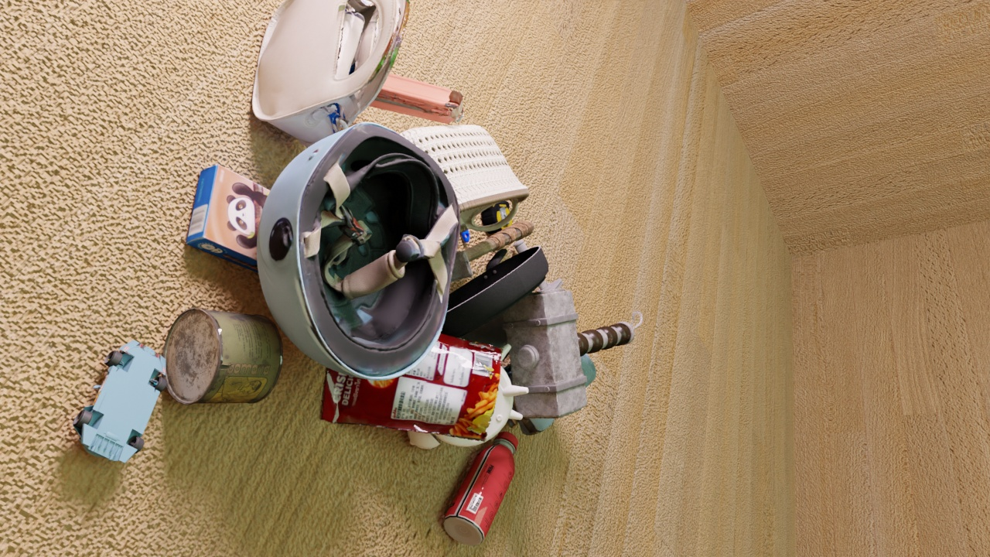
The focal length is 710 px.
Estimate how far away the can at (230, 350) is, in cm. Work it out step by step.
Edges: (163, 354), (282, 354)
Actual size ≈ 11.5 cm
Apparent size = 282 − 163 = 119 px
Depth = focal length × actual size ÷ apparent size = 710 × 11.5 ÷ 119 = 68.6 cm
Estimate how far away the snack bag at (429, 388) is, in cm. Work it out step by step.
Edges: (326, 371), (497, 392)
Actual size ≈ 21.1 cm
Apparent size = √((497 − 326)² + (392 − 371)²) = 172 px
Depth = focal length × actual size ÷ apparent size = 710 × 21.1 ÷ 172 = 87.1 cm
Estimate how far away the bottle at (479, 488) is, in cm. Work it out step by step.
Edges: (510, 432), (456, 541)
Actual size ≈ 17.5 cm
Apparent size = √((510 − 456)² + (541 − 432)²) = 122 px
Depth = focal length × actual size ÷ apparent size = 710 × 17.5 ÷ 122 = 101.8 cm
